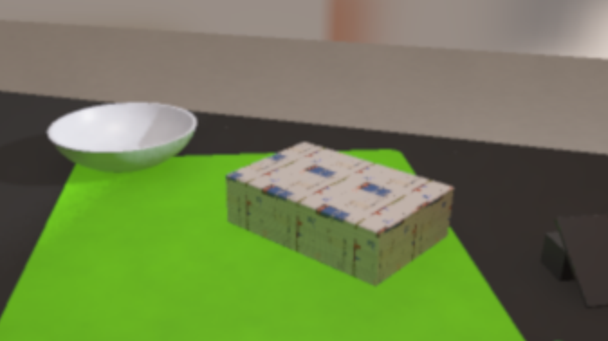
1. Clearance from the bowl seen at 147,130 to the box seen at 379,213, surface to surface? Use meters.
About 0.11m
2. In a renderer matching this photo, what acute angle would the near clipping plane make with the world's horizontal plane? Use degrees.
About 67 deg
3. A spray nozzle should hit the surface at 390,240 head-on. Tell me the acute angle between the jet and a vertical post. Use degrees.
About 90 deg
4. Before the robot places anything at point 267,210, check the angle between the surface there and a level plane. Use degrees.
About 90 deg
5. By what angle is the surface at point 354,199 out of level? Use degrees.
About 0 deg
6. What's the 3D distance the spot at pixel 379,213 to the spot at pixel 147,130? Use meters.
About 0.37m
